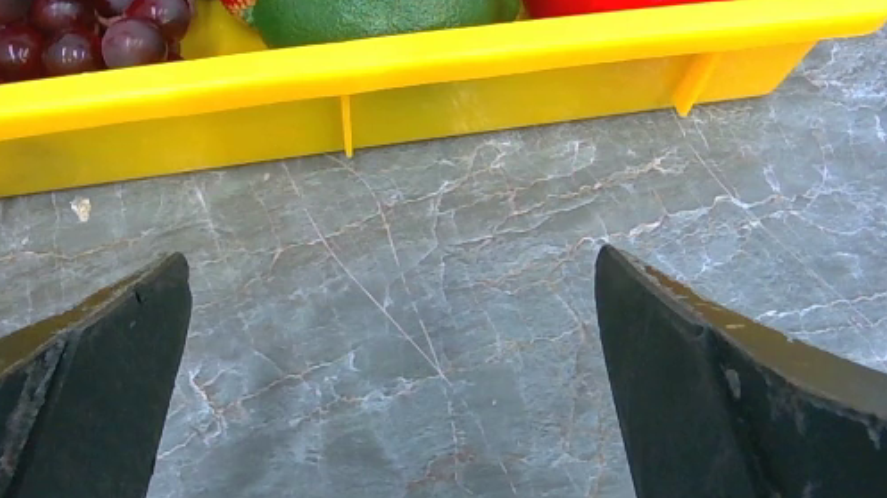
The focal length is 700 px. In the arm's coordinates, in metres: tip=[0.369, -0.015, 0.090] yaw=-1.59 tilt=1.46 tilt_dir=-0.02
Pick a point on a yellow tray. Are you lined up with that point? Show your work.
Yellow tray: pixel (234, 104)
Spot straight below the gripper: (392, 388)
Gap right in the picture ≈ -0.045 m
Gap up in the picture ≈ 0.066 m
Picture right, in the arm's axes = (cos(yaw), sin(yaw)) = (cos(-1.59), sin(-1.59)) = (-0.019, -1.000)
Picture up, in the arm's axes = (-sin(yaw), cos(yaw)) = (1.000, -0.019)
Move = gap right × picture right + gap up × picture up = -0.045 × (-0.019, -1.000) + 0.066 × (1.000, -0.019) = (0.067, 0.044) m
New position = tip + move = (0.369, -0.015) + (0.067, 0.044) = (0.436, 0.029) m
Distance to move = √(0.067² + 0.044²) = 0.080 m
Lined up (within 0.02 m)? 0.080 ≥ 0.02, so no
